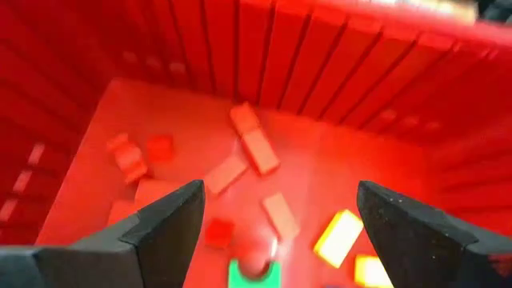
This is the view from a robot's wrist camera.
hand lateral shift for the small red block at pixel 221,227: 5.7 cm to the left
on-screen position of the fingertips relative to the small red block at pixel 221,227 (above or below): above
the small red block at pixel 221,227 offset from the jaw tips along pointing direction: 17.3 cm
